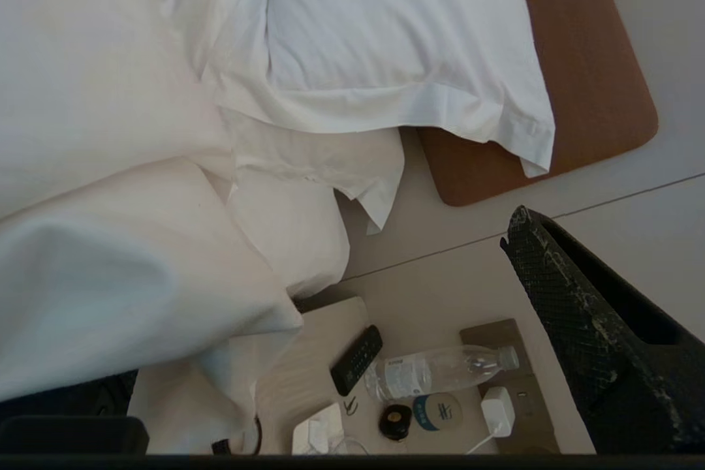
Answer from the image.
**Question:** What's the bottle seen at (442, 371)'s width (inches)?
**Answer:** 2.6

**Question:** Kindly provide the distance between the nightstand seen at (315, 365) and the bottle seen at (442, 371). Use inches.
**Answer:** 8.0

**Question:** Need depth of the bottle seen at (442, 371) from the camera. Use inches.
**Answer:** 25.6

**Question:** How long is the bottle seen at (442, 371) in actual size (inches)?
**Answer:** 9.7

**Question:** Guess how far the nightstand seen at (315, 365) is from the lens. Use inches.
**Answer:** 24.0

